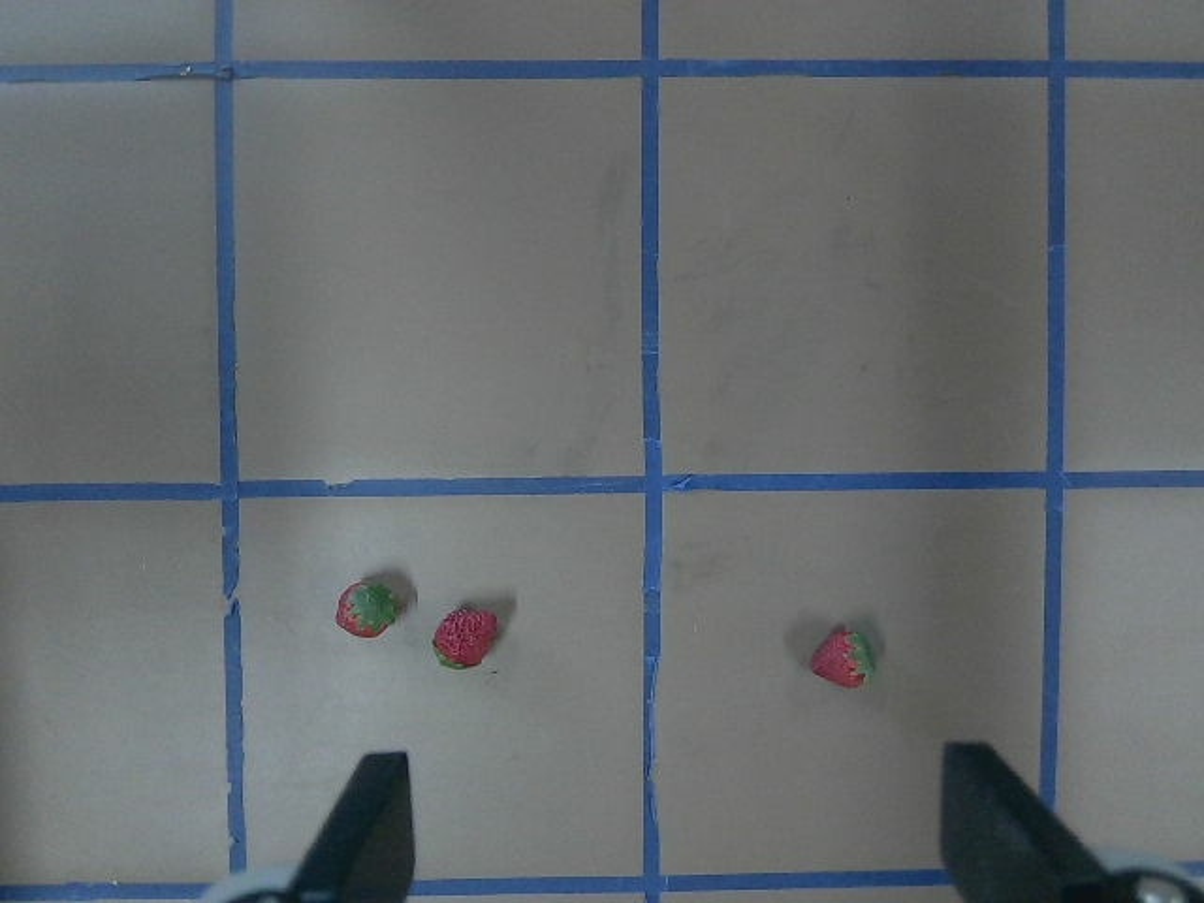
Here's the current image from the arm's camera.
The real-world width of the single berry at pixel (841, 655) is close to 32 millimetres.
The distance between the lens and the single berry at pixel (841, 655) is 492 millimetres.
